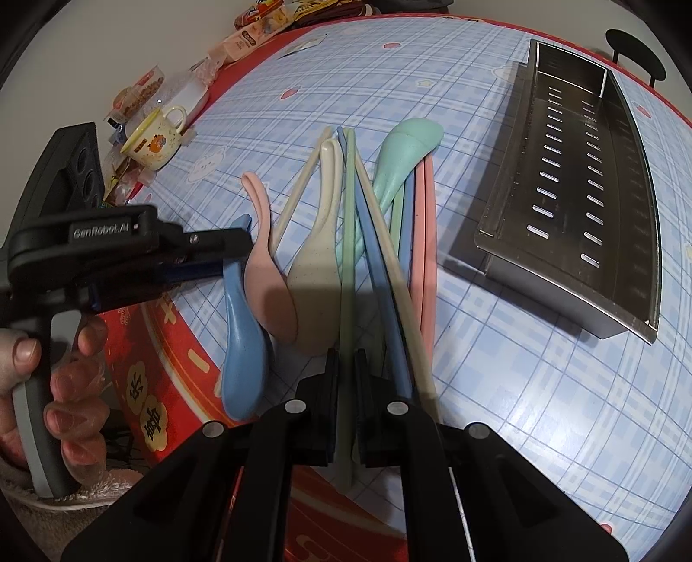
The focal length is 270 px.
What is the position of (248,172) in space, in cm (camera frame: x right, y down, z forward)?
(-9.0, -10.7, 22.1)

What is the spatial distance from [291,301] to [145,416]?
0.634 ft

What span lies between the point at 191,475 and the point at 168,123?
0.48 m

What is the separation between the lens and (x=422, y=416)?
7.0 centimetres

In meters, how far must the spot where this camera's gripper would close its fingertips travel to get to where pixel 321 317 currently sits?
0.03

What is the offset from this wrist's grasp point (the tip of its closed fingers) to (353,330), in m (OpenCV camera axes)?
(0.003, -0.015, 0.001)

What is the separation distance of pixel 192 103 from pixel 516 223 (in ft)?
1.77

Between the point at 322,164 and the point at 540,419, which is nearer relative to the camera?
the point at 540,419

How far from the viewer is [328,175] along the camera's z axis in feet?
0.56

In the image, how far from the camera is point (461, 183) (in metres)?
0.14

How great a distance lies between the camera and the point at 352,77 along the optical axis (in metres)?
0.23

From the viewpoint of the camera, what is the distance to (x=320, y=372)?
13.7 cm

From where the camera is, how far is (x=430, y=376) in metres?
0.11

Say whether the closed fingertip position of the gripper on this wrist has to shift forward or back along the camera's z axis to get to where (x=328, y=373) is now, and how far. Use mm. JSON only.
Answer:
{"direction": "back", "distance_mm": 33}

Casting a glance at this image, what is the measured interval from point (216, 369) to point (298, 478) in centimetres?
9.0

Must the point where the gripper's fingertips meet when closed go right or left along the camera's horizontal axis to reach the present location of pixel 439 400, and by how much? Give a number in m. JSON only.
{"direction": "right", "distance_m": 0.043}

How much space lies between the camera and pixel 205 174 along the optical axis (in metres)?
0.26

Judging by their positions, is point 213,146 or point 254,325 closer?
point 254,325

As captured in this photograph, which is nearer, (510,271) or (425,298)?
(510,271)

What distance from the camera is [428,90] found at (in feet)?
0.61

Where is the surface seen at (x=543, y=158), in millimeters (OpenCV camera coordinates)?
(137, -89, 128)

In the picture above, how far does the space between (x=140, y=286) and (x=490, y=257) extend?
0.21 meters

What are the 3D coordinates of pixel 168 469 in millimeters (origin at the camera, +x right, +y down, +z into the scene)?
(-45, 46, 44)

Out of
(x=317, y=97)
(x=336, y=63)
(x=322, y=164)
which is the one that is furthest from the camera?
(x=336, y=63)

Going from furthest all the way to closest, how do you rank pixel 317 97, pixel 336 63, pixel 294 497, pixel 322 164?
pixel 336 63, pixel 317 97, pixel 322 164, pixel 294 497

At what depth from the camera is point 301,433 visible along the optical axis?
6.9 centimetres
